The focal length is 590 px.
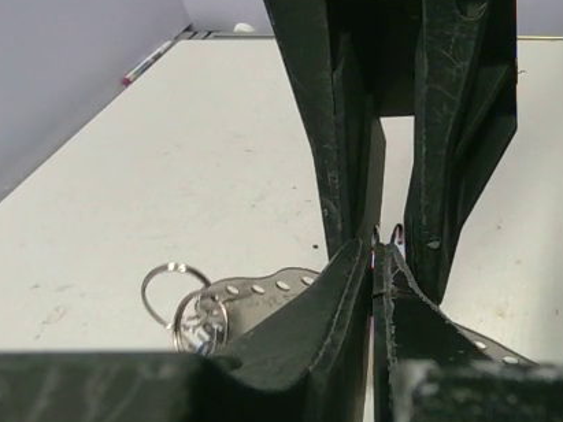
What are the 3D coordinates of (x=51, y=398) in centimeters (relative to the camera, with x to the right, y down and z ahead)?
(-1.2, 1.0, 3.5)

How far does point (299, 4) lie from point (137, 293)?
471mm

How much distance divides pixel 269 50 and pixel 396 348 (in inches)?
33.58

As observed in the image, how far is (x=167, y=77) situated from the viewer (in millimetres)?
914

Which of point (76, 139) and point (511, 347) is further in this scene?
point (76, 139)

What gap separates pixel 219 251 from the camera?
0.595 meters

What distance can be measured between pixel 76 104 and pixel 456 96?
837 millimetres

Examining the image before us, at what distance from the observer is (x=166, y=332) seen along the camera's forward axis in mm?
540

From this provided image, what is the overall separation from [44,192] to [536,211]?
1.867 ft

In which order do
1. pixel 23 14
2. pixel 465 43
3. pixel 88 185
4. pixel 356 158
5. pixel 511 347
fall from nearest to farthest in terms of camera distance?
pixel 465 43 < pixel 356 158 < pixel 511 347 < pixel 88 185 < pixel 23 14

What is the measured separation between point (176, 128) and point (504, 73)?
2.148ft

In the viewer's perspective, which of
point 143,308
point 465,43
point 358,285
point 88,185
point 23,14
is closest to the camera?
point 358,285

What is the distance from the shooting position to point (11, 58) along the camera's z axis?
0.810 metres

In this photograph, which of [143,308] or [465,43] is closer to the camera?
[465,43]

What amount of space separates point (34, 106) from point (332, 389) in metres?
0.855

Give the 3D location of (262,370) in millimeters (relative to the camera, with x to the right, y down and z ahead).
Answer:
(-2, 19, 74)

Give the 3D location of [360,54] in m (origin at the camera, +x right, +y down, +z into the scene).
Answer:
(0.023, -0.045, 0.169)

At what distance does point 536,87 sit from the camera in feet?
2.104

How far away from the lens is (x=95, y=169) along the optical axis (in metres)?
0.774

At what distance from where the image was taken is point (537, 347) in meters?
0.413

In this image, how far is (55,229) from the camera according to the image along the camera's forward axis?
705 mm

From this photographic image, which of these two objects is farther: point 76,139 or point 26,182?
point 76,139

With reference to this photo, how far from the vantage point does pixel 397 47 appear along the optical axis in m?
0.173
